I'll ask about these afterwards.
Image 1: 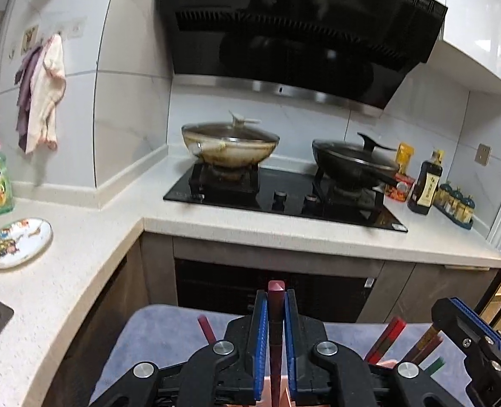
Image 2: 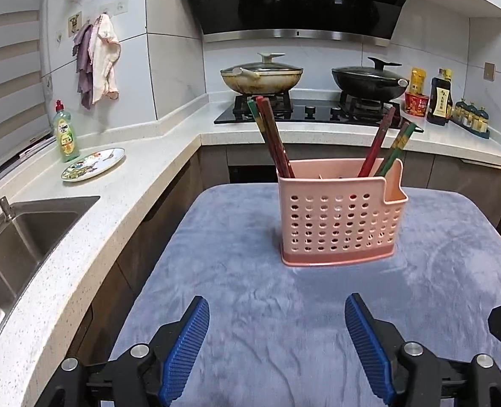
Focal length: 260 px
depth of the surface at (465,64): 94.0cm
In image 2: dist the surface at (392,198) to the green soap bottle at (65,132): 96.3cm
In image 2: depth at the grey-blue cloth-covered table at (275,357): 25.9cm
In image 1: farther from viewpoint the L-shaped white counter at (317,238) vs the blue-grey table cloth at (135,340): The L-shaped white counter
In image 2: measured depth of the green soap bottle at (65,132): 71.6cm
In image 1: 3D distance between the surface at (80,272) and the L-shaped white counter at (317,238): 53.9cm
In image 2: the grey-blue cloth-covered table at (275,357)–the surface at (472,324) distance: 27.8cm
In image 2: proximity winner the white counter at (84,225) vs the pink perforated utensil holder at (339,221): The pink perforated utensil holder
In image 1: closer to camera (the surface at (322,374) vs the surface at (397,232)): The surface at (322,374)
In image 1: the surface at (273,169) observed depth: 110.6cm
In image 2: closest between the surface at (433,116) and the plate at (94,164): The plate at (94,164)
